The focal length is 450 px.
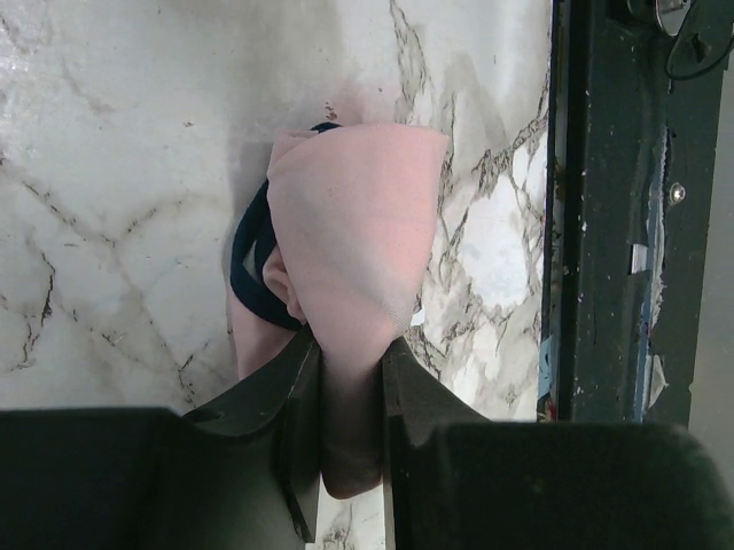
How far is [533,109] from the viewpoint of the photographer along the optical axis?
0.192 meters

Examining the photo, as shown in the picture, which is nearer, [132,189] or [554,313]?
[132,189]

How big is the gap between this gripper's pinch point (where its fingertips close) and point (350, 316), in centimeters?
3.8

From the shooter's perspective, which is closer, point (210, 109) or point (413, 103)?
point (210, 109)

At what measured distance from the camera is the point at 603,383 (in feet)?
0.829

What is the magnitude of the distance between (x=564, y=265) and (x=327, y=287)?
15.6 cm

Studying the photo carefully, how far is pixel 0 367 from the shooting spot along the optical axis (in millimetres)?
111

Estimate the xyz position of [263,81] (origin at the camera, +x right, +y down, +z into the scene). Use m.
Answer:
(-0.032, -0.059, 0.133)

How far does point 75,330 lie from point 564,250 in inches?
8.18

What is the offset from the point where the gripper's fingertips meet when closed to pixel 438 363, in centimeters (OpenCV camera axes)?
(3.5, 1.6, 3.6)

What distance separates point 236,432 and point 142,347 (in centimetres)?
10.4

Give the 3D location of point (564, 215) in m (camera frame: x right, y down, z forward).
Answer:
(0.097, -0.032, 0.222)

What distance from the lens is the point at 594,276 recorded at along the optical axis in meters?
0.235

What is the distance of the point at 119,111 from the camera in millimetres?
116

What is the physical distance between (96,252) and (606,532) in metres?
0.127

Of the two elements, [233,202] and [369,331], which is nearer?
[369,331]

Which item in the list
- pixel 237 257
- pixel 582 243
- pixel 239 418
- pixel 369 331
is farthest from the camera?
pixel 582 243

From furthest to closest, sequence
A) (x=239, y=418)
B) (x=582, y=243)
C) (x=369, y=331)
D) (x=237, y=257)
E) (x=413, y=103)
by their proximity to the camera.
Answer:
(x=582, y=243)
(x=413, y=103)
(x=237, y=257)
(x=369, y=331)
(x=239, y=418)

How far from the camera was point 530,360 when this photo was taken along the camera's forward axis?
21.5 centimetres

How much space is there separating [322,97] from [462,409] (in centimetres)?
10.8

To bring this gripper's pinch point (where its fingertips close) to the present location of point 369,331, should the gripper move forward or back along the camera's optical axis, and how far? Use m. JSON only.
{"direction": "back", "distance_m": 0.037}

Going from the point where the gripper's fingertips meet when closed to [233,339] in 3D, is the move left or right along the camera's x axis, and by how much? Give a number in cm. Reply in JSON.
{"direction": "left", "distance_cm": 3.6}

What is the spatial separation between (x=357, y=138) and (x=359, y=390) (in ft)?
0.200

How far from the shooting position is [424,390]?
8.9cm

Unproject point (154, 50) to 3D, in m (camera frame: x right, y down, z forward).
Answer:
(-0.057, -0.061, 0.118)

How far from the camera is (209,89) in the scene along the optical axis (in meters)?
0.126

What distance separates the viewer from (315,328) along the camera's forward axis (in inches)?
4.57
